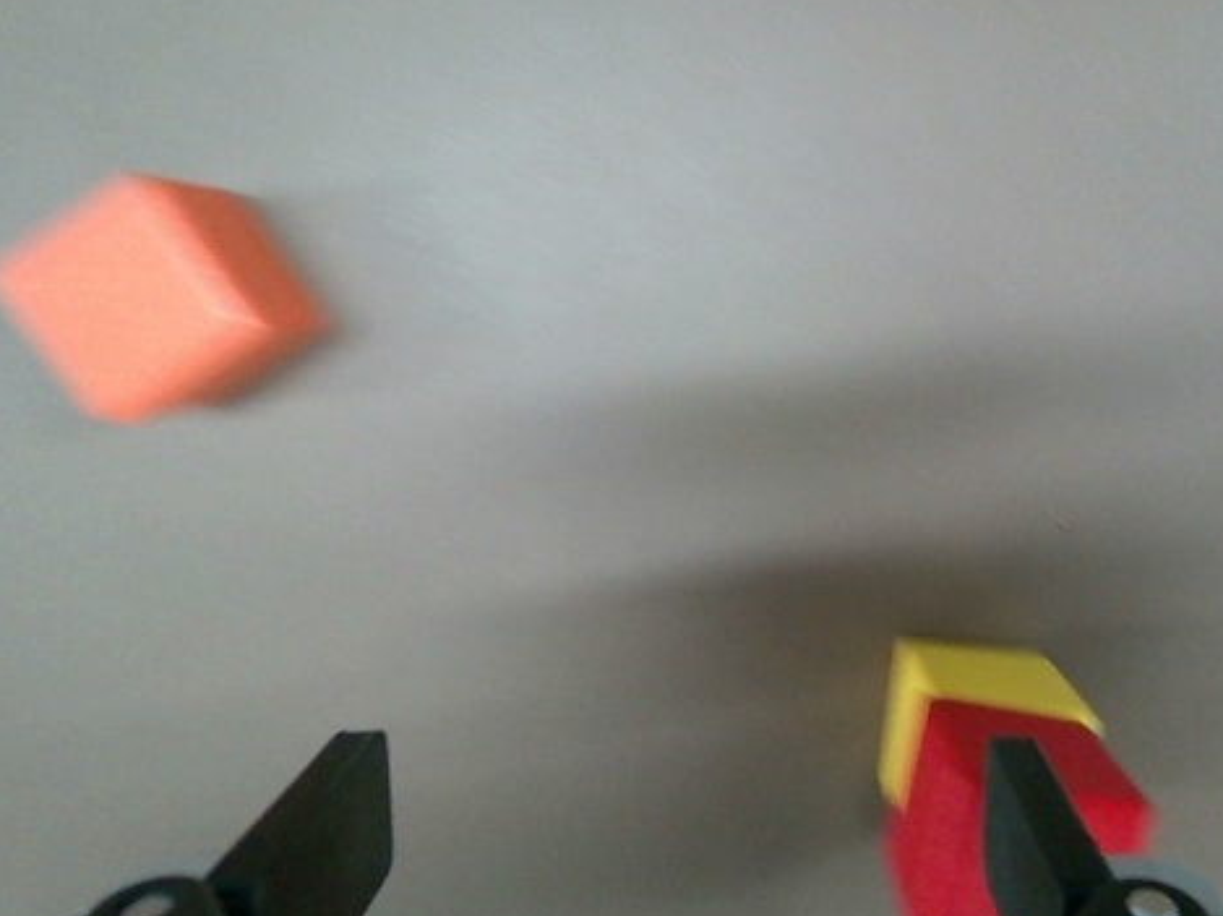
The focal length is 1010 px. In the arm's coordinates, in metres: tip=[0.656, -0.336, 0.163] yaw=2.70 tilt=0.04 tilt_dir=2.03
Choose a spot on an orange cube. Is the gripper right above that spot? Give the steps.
Orange cube: at (152, 293)
Where the gripper would land: (706, 511)
Gap right in the picture ≈ -0.143 m
Gap up in the picture ≈ 0.076 m
Picture right, in the arm's axes = (cos(yaw), sin(yaw)) = (cos(2.70), sin(2.70)) = (-0.904, 0.427)
Picture up, in the arm's axes = (-sin(yaw), cos(yaw)) = (-0.427, -0.904)
Move = gap right × picture right + gap up × picture up = -0.143 × (-0.904, 0.427) + 0.076 × (-0.427, -0.904) = (0.097, -0.130) m
Goal = tip + move = (0.656, -0.336) + (0.097, -0.130) = (0.753, -0.466) m
Distance to move = √(0.097² + (-0.130)²) = 0.162 m
Lined up (within 0.02 m)? 0.162 ≥ 0.02, so no
